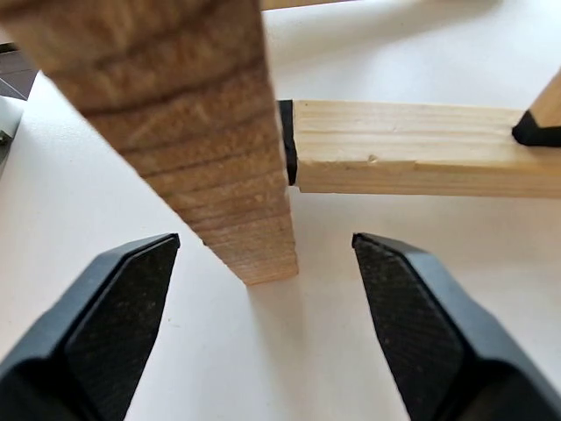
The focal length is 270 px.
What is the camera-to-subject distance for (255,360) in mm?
107

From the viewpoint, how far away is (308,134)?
99 mm

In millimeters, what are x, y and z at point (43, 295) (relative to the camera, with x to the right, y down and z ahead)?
(-105, 32, 122)

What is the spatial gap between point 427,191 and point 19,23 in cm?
11.9

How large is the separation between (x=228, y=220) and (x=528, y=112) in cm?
12.0

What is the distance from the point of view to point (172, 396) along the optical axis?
0.335 feet

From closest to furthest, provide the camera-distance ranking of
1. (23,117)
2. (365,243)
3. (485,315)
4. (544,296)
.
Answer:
(485,315) → (365,243) → (544,296) → (23,117)

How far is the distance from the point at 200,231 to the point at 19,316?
115 millimetres

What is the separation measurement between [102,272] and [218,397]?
69 mm

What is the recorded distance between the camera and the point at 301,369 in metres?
0.106

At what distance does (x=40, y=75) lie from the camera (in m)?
0.194

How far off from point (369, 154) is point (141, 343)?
0.309 ft

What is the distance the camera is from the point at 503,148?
0.101 meters

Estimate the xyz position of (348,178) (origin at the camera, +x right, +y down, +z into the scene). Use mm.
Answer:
(29, -18, 99)

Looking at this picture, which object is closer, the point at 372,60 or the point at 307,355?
the point at 307,355

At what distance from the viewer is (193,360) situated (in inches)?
4.24

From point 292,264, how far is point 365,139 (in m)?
0.055

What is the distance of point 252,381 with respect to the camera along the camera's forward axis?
10.4 cm

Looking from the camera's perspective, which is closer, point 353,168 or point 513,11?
point 353,168

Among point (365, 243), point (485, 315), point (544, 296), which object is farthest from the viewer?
point (544, 296)

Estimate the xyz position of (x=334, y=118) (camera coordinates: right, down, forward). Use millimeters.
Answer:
(24, -41, 103)

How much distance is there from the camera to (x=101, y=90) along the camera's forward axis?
34mm
